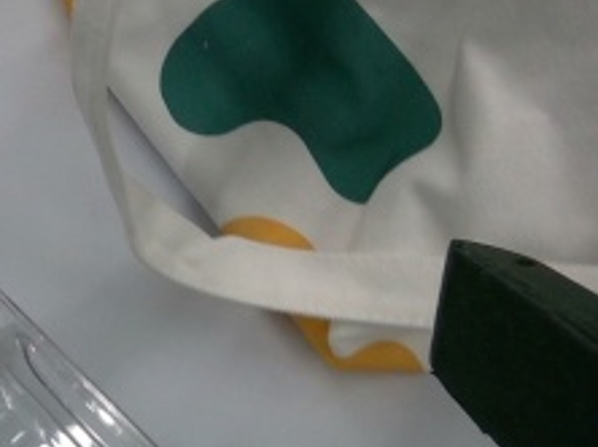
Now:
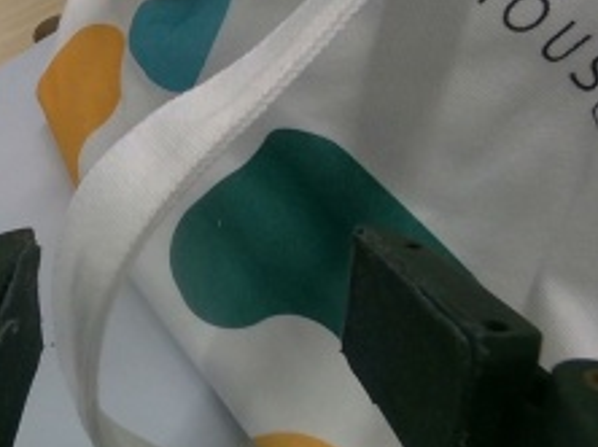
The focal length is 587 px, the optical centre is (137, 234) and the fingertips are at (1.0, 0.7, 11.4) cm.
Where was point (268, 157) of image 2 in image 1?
out of view
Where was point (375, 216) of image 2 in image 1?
[337, 19]
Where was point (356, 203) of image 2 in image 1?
[321, 7]
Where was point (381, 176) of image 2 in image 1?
out of view
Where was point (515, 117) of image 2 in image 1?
out of view
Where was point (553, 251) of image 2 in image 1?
[472, 20]
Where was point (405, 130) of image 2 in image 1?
out of view
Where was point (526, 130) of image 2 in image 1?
out of view
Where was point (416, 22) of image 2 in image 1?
out of view
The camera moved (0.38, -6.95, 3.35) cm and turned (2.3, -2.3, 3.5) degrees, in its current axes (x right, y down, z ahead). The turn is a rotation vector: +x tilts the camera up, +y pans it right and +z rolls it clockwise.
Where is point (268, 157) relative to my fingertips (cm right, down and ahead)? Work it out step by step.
Match in image 1: out of view, so can't triangulate
Depth ≈ 20.0 cm
Right of the camera = (x − centre x) × depth ÷ focal length = (268 − 137) × 20.0 ÷ 587 = 4.5 cm
Down from the camera = (y − centre y) × depth ÷ focal length = (157 − 234) × 20.0 ÷ 587 = -2.6 cm
Offset = (right, down, depth) − fingertips = (4.5, -2.6, 20.0) − (1.0, 0.7, 11.4) = (3.5, -3.3, 8.6) cm
Is that point where the fingertips would close? no
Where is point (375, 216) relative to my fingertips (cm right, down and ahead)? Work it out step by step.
Match in image 1: (337, 19)
Lens distortion: small
Corrected for the turn = (337, 19) rotated by (-2.3, 2.3, -3.5) degrees = (348, 30)
Shift in y = 30 − 216 = -186 px
Pixels from centre = 30 − 234 = -204 px
Depth = (focal length × move down − pixels from centre × move ahead) ÷ shift = (587 × (-6.95) − (-204) × 3.35) ÷ (-186) = (-4079.65 − (-683.4)) ÷ (-186) = -3396.25 ÷ (-186) = 18.3 cm
Right of the camera = (x − centre x) × depth ÷ focal length = (375 − 137) × 18.3 ÷ 587 = 7.4 cm
Down from the camera = (y − centre y) × depth ÷ focal length = (216 − 234) × 18.3 ÷ 587 = -0.6 cm
Offset = (right, down, depth) − fingertips = (7.4, -0.6, 18.3) − (1.0, 0.7, 11.4) = (6.4, -1.3, 6.9) cm
Is that point where the fingertips would close? no
